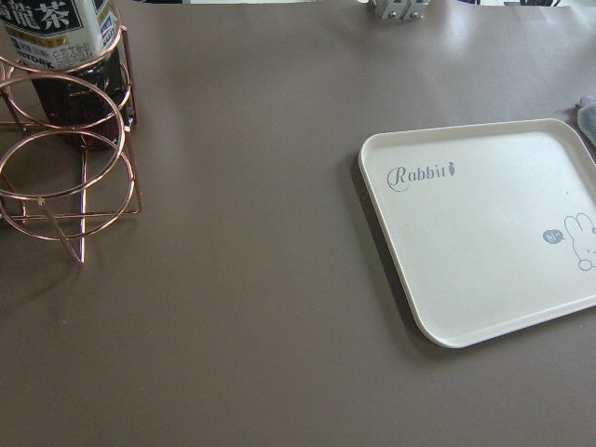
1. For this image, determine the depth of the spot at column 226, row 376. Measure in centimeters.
32.9 centimeters.
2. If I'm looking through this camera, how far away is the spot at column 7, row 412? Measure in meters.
0.285 meters.
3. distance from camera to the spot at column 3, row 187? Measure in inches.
13.4 inches.
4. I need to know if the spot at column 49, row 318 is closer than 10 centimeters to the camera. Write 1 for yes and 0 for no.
0
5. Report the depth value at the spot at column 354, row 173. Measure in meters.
0.437 meters.
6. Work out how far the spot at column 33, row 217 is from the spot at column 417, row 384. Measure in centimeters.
33.8 centimeters.
